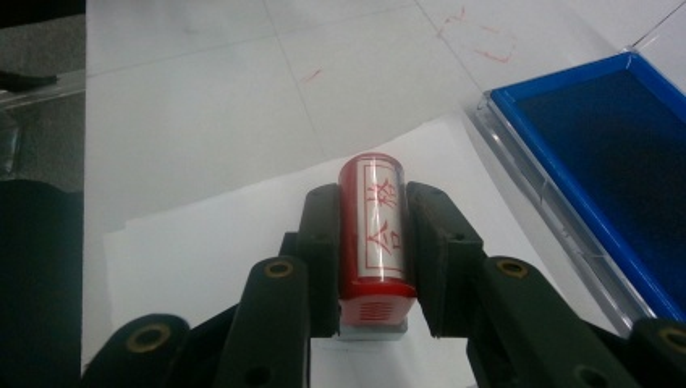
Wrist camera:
[request] Checking: how far is the red stamp from my camera right now, in metres?
[reply] 0.087
